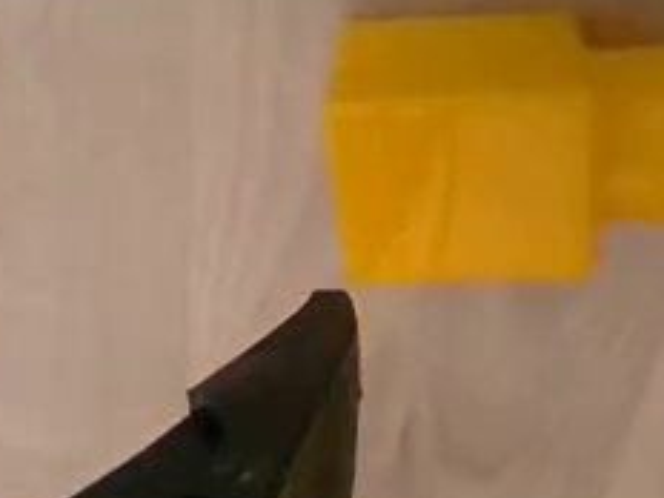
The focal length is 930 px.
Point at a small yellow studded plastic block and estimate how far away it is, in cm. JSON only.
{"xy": [513, 138], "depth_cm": 12.6}
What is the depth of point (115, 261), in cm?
18.2
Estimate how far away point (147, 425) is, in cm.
20.7
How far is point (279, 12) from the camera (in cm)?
15.2
